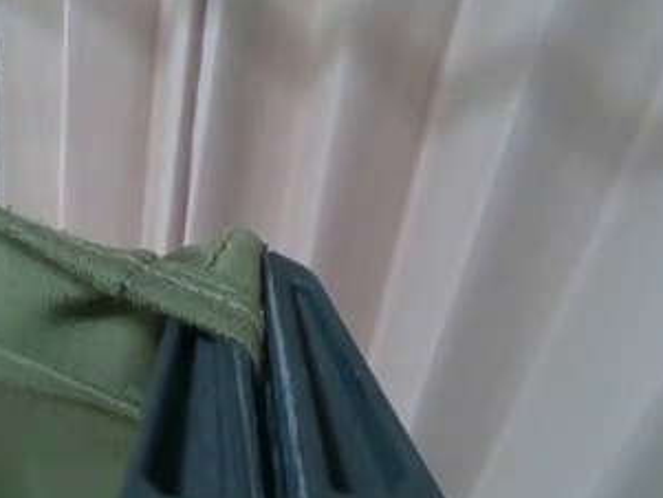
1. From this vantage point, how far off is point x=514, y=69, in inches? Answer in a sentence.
I'd say 29.2 in.
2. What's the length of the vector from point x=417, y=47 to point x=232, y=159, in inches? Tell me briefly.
Somewhere around 9.8 in.
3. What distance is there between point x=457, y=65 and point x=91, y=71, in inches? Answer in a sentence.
The distance is about 16.8 in.
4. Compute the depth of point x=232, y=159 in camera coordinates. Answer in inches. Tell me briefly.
34.5 in.
